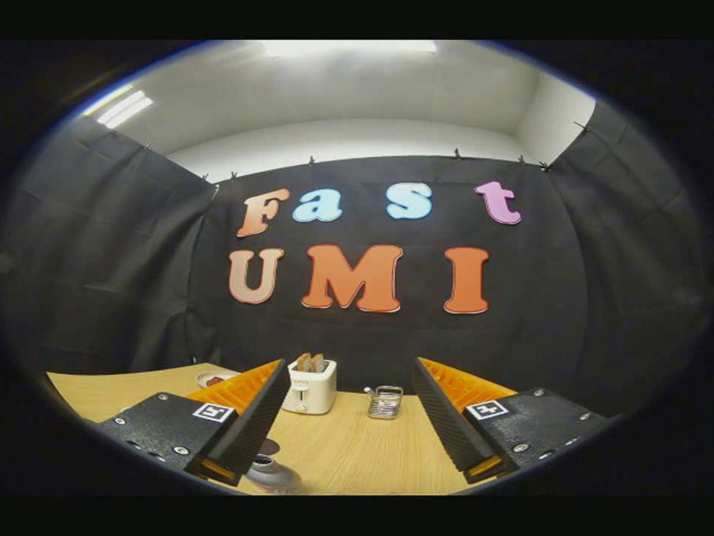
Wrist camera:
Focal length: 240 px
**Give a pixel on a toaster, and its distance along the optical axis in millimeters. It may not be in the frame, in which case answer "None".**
(309,387), 526 millimeters

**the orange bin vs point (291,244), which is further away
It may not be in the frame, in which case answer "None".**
None

